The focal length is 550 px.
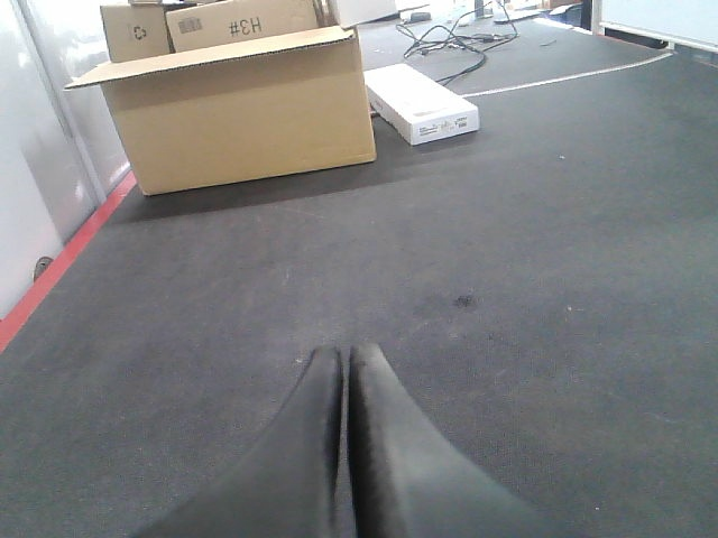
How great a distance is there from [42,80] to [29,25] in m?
0.104

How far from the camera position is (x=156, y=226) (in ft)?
3.048

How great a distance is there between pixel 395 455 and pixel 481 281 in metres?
0.564

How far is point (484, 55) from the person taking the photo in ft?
5.546

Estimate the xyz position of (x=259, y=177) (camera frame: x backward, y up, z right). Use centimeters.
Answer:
(-103.7, 12.6, -15.9)

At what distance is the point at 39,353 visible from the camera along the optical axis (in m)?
0.649

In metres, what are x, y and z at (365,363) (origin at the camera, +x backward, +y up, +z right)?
(-0.109, -0.023, 0.004)

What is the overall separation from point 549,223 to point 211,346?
0.444 meters

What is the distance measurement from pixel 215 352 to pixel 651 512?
0.410 m

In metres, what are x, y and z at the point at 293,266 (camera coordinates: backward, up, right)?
(-0.728, -0.028, -0.068)

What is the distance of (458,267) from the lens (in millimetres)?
656

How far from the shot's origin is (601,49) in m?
1.471

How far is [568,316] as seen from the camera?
544mm

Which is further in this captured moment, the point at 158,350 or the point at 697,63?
the point at 697,63

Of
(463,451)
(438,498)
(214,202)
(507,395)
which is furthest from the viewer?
(214,202)

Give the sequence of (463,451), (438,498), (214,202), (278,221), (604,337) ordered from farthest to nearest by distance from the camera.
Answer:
(214,202)
(278,221)
(604,337)
(463,451)
(438,498)

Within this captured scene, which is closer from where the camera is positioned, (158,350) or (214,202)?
(158,350)

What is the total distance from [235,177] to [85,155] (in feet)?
1.053

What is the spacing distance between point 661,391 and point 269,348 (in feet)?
1.170

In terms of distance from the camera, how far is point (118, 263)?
82.6 centimetres

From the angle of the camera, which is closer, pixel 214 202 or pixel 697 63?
pixel 214 202

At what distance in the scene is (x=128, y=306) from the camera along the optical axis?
709 mm

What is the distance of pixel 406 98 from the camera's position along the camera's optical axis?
1.210 m
